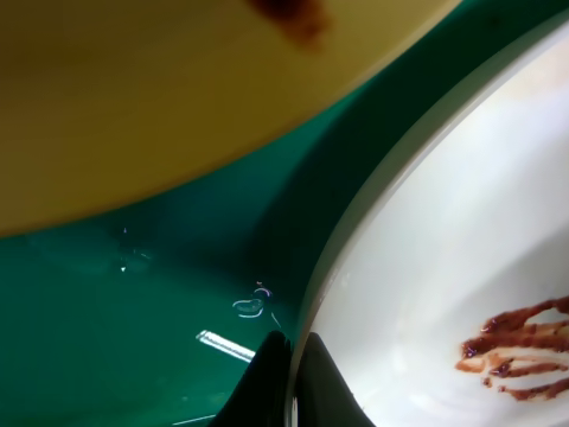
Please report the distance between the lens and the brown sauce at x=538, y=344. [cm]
12.5 centimetres.
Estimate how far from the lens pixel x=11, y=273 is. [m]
0.085 metres.
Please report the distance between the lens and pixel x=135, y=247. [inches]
3.4 inches.
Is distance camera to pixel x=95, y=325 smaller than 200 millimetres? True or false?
True.
